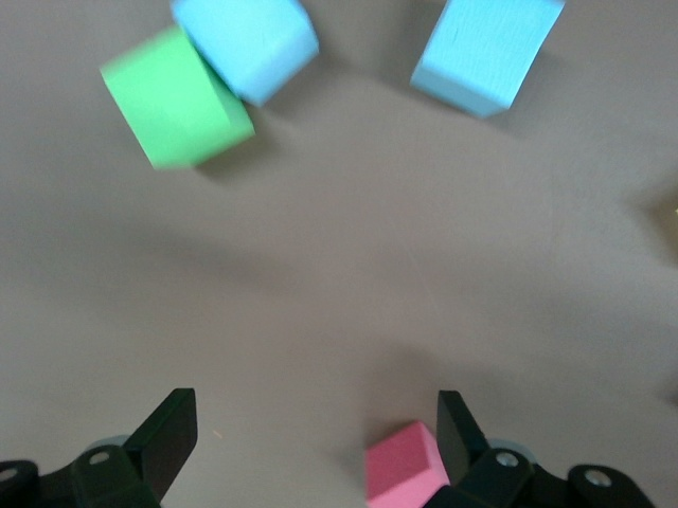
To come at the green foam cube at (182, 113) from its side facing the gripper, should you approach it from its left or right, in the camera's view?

Right

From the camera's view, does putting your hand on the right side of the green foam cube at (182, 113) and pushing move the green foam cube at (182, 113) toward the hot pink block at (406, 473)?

No

